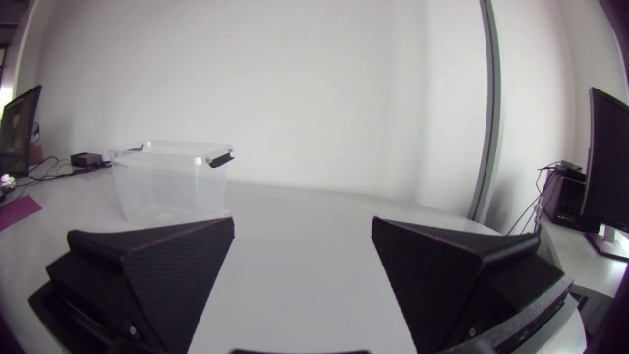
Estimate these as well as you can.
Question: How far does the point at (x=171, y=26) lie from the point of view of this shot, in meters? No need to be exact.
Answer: About 0.71 m.

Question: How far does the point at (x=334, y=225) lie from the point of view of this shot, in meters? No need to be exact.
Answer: About 0.53 m.

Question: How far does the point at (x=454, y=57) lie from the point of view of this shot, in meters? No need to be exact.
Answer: About 0.68 m.

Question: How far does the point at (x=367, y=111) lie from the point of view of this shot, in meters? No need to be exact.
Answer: About 0.76 m.

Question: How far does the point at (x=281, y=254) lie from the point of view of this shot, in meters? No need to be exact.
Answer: About 0.40 m.

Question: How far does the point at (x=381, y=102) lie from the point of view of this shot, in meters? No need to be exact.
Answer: About 0.75 m.

